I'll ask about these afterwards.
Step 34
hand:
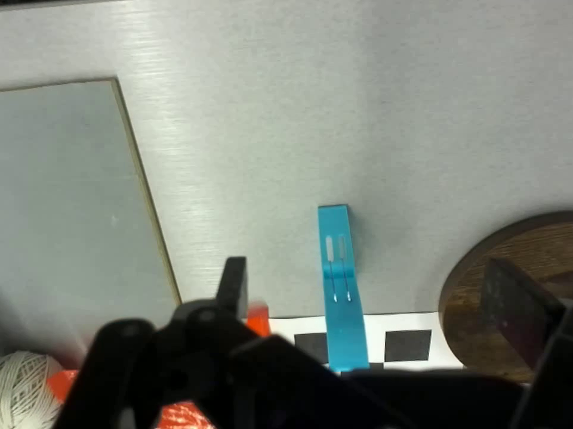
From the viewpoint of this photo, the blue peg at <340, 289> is 28.5 cm away.
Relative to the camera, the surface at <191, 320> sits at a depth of 11.2 cm.
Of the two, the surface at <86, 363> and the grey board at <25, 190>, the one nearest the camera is the surface at <86, 363>.
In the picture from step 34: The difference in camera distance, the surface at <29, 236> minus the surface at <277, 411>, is 27.3 cm.
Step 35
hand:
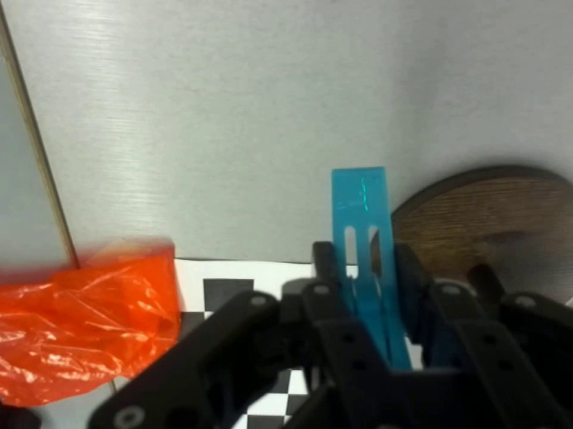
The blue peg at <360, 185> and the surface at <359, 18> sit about 10.7 cm from each other.
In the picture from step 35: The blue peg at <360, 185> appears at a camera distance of 17.3 cm.
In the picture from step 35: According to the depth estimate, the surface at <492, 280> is 30.7 cm from the camera.
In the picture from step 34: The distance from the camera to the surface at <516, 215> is 32.0 cm.
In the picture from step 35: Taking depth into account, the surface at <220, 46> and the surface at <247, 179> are 8.5 cm apart.
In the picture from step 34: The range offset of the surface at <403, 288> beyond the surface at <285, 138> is 5.8 cm.
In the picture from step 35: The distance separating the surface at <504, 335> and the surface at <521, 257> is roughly 24.4 cm.
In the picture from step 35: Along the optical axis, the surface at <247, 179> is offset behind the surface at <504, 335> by 18.6 cm.
